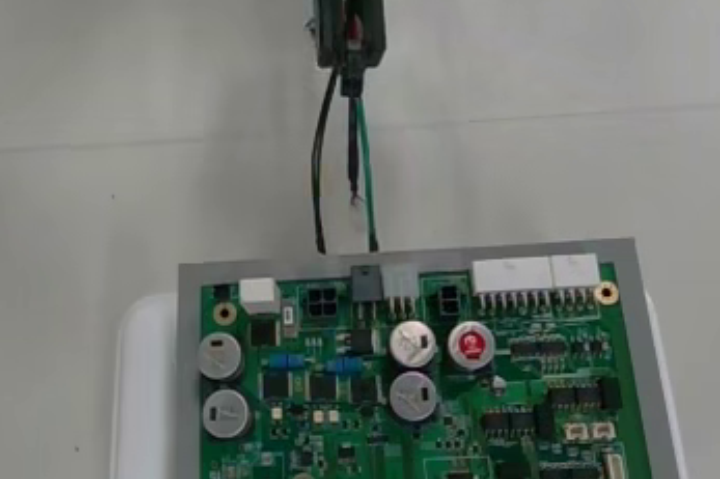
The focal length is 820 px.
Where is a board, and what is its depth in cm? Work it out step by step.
Location: (484, 457)
Opposite edges: (200, 465), (646, 451)
Span in pixels = √((646 - 200)² + (465 - 451)²) = 446 px
Physical span ≈ 16.9 cm
Distance = focal length × physical span / span in pixels = 820 × 16.9 / 446 = 31.1 cm
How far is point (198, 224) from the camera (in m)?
0.516
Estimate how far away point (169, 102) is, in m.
0.553
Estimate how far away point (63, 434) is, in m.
0.475
